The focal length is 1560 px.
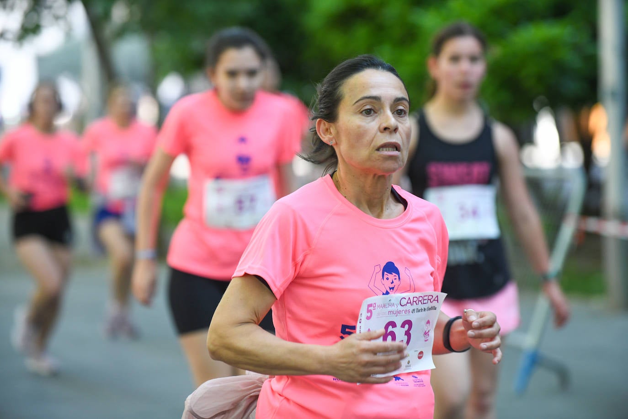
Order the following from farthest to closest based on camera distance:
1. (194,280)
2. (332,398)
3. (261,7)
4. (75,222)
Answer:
1. (75,222)
2. (261,7)
3. (194,280)
4. (332,398)

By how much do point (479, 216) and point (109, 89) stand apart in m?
15.7

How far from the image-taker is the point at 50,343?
1434 cm

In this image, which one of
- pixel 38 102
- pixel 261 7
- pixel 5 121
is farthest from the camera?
pixel 5 121

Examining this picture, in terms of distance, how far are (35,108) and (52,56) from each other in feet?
108

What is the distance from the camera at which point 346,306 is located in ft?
13.7

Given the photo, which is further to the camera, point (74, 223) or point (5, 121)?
point (5, 121)

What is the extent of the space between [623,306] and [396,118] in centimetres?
1178

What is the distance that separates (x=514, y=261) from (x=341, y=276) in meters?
9.00

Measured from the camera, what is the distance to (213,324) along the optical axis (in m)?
4.02

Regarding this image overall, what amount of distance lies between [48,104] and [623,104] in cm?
585

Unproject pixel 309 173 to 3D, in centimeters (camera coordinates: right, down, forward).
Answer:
(-6, -42, 1817)

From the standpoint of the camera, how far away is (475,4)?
17.9 metres

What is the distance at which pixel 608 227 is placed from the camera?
14789 mm

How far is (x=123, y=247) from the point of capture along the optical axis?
48.8ft

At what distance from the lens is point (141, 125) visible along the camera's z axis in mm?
16156

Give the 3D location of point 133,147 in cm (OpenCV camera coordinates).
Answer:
(-182, -63, 1575)

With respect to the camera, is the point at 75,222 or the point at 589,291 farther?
the point at 75,222

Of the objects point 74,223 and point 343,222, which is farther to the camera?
point 74,223

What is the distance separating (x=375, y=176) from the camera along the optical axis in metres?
4.42

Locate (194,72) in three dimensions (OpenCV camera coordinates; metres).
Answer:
(-2.50, -2.87, 32.66)

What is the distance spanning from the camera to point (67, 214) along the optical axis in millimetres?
13359

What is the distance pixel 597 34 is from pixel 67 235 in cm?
827
